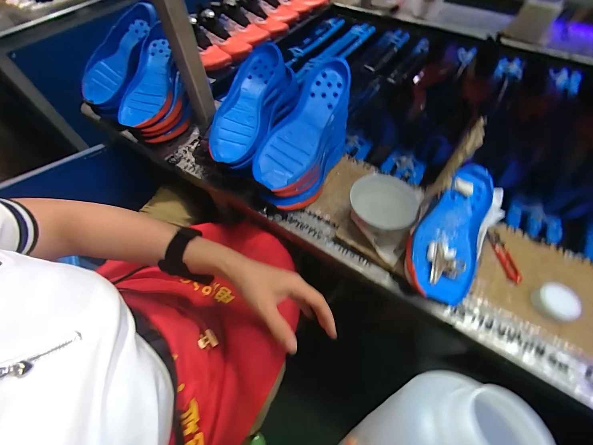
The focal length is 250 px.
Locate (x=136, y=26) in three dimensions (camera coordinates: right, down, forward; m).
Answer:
(-0.389, -0.476, 0.617)

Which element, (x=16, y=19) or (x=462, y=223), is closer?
(x=462, y=223)

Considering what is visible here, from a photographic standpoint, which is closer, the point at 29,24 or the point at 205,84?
the point at 205,84

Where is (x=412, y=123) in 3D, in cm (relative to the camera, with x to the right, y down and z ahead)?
(30.1, -25.9, 66.1)

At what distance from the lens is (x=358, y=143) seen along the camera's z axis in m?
0.660

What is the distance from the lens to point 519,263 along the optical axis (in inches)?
17.00

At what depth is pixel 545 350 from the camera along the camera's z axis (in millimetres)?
363

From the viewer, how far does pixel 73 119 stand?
4.721ft

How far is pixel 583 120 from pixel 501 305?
55.3cm

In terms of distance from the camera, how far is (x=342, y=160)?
56.9cm

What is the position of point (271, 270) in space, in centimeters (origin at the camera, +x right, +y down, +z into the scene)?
(-3.1, 6.0, 32.0)

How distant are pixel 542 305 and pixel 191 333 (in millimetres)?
519

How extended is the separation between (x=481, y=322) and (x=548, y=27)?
1.034m

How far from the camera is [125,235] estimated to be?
0.306 m

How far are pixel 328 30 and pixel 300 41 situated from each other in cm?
17.4

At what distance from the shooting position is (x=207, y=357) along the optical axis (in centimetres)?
34.1

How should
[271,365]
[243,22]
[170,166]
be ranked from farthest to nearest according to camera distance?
[243,22], [170,166], [271,365]

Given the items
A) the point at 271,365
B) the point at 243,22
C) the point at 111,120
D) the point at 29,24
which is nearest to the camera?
the point at 271,365

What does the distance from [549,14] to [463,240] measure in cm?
96.8

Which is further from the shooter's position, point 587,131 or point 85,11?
point 85,11

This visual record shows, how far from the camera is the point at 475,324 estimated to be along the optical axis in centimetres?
38.5

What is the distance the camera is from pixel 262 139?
1.521 ft

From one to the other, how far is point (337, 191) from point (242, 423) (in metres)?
0.407
